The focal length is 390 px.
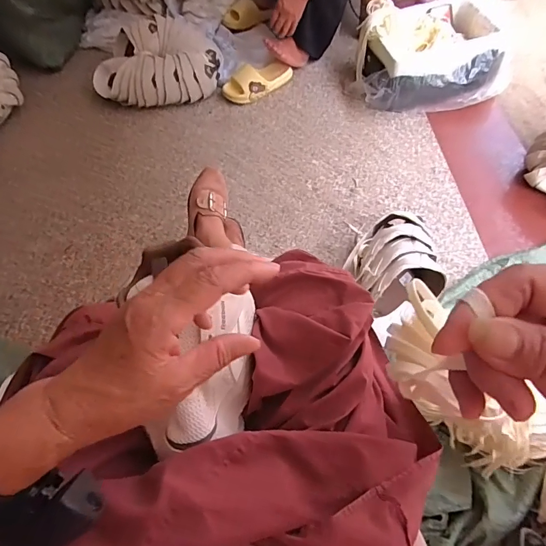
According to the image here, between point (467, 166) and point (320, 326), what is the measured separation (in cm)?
93.0

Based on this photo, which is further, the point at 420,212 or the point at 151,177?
the point at 151,177

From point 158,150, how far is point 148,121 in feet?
0.488

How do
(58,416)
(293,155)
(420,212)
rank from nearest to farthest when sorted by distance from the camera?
1. (58,416)
2. (420,212)
3. (293,155)

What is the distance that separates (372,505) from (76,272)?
915 millimetres

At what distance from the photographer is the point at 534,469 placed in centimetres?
66.8

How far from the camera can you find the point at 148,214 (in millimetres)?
1089

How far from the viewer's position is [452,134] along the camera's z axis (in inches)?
45.51

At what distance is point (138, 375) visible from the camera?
0.727ft

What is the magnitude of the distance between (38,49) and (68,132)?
1.201 ft

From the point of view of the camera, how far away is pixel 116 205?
43.79 inches

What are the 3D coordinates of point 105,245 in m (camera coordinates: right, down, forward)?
(-0.442, -0.072, 1.040)

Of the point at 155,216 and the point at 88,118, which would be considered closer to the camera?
the point at 155,216

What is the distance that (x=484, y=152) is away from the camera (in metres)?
1.111

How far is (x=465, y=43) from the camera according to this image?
1132 millimetres

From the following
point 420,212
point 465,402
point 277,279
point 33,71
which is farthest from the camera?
point 33,71

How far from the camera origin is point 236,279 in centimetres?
24.0

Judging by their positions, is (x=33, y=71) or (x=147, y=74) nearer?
(x=147, y=74)

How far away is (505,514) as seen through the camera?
612 millimetres

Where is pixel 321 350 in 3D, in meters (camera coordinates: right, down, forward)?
(0.048, 0.077, 0.387)

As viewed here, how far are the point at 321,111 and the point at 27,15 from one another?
3.456 ft

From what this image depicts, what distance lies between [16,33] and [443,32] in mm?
1415

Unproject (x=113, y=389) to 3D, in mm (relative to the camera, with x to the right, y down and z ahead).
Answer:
(-89, 65, 219)
